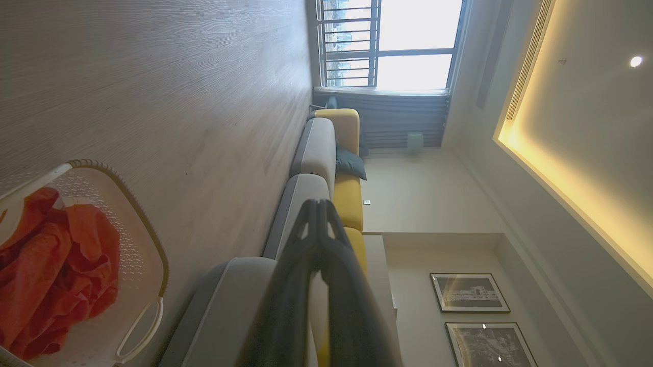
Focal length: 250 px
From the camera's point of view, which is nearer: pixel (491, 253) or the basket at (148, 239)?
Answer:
The basket at (148, 239)
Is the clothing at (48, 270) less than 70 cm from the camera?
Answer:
Yes
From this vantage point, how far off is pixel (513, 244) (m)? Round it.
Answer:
About 2.52 m
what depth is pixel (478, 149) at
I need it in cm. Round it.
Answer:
About 348 cm
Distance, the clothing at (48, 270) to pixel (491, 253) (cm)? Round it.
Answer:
About 344 cm
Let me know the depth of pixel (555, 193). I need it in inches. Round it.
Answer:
About 91 in
